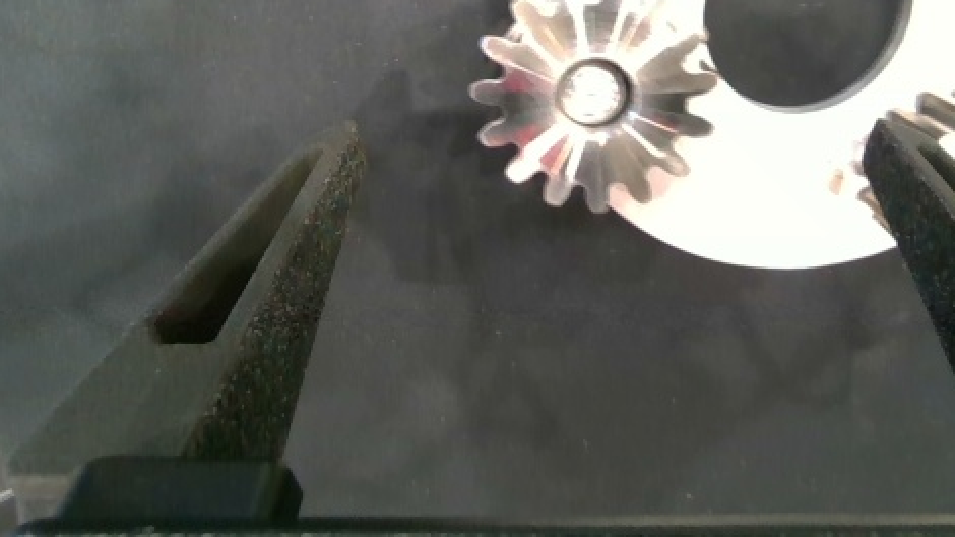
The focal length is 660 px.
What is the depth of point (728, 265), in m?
0.187
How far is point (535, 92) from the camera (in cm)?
13.4
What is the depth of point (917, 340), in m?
0.193
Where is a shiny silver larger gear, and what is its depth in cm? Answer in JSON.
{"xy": [596, 86], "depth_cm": 13.5}
